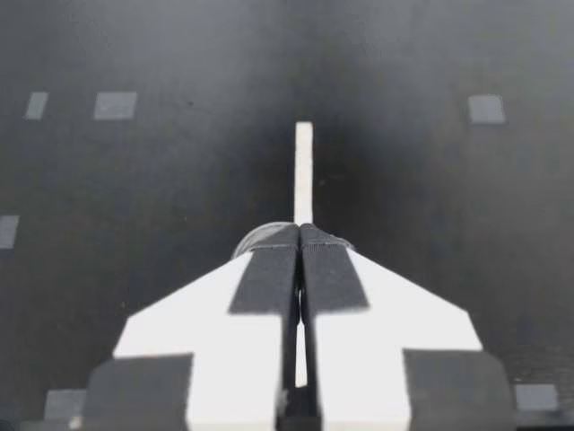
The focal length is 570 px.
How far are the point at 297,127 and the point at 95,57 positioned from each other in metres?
0.131

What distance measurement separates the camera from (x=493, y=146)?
0.313m

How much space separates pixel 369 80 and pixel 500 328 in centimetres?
15.5

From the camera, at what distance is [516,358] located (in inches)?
10.45

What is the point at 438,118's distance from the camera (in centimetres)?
32.1

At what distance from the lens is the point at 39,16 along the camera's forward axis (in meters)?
0.356

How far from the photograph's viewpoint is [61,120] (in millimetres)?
322

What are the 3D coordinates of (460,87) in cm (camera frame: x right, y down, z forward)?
(8.9, -7.2, 32.9)

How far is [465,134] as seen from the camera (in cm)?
31.6

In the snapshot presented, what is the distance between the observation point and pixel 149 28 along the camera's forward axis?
350 millimetres

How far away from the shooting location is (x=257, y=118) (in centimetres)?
32.2

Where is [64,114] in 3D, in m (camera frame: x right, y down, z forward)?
(-0.137, -0.056, 0.324)

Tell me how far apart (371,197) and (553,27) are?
0.163m

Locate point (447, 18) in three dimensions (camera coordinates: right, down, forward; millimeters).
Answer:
(88, -119, 351)

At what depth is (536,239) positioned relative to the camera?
0.952 feet

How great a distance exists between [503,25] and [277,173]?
17.0cm

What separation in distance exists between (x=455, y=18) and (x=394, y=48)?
0.150 ft

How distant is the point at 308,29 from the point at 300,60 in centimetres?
2.5
